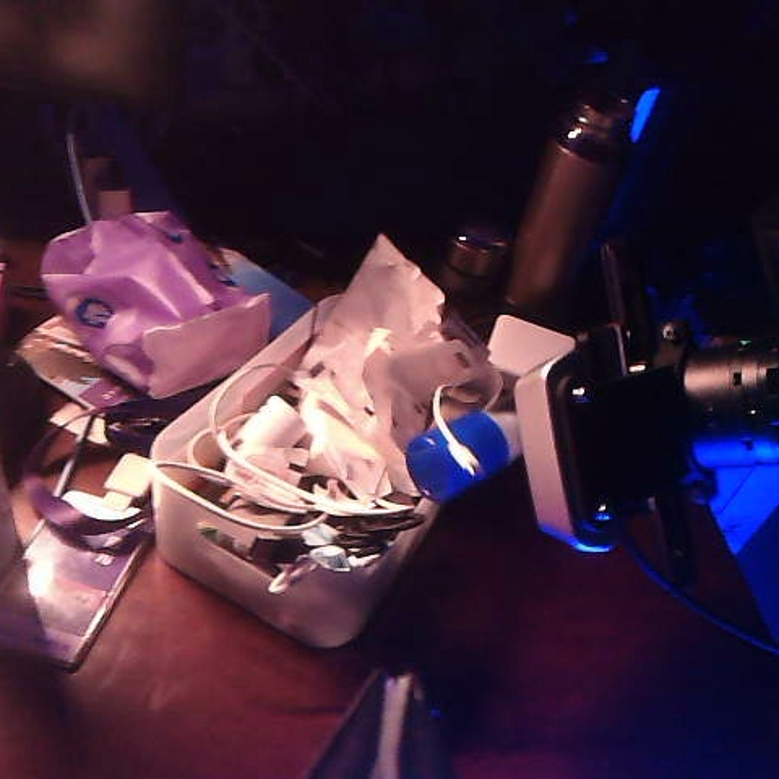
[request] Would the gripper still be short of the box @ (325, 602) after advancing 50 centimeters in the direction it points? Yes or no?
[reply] No.
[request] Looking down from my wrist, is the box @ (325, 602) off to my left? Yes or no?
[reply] Yes.
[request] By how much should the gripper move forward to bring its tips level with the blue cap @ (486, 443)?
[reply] Around 0.246 meters forward.
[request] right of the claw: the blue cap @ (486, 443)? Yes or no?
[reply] Yes.
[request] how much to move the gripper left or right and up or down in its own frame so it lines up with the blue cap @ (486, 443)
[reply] Move 0.017 meters right and 0.123 meters down.
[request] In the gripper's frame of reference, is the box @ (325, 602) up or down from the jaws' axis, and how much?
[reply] Go 0.223 meters down.
